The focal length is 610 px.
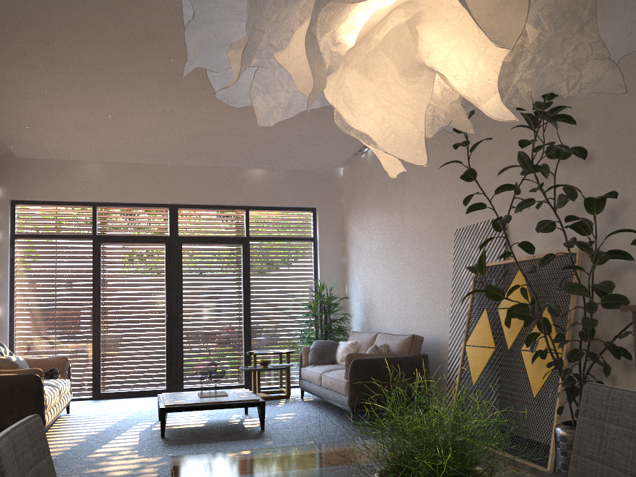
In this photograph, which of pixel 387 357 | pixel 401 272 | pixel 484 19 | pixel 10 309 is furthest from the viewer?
pixel 10 309

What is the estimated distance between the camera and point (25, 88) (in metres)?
6.04

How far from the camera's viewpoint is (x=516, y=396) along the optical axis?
5.34 meters

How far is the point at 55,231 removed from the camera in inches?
356

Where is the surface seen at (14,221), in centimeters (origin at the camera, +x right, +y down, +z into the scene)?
(-436, -24, 885)

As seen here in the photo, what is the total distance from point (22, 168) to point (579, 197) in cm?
755

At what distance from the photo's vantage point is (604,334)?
4.33 metres

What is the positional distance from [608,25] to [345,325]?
344 inches

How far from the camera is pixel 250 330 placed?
31.4 ft

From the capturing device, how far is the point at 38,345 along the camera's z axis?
8.78m

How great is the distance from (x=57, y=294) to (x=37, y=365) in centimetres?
180

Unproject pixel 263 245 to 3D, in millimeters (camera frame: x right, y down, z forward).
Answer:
(-878, 120, 9858)

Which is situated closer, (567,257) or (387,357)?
(567,257)

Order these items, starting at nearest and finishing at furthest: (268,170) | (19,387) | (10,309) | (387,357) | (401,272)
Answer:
(19,387) → (387,357) → (401,272) → (10,309) → (268,170)

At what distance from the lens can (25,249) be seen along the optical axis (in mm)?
8905

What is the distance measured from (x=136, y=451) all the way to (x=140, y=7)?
3638 millimetres

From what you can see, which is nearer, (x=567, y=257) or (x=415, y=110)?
(x=415, y=110)

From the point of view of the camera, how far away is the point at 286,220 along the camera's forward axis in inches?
395

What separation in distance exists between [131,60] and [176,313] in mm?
4710

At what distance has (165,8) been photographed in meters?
4.58

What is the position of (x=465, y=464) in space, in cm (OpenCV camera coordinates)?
(29, 45, 120)

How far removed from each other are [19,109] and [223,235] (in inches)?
148

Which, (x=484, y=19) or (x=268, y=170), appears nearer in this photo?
(x=484, y=19)
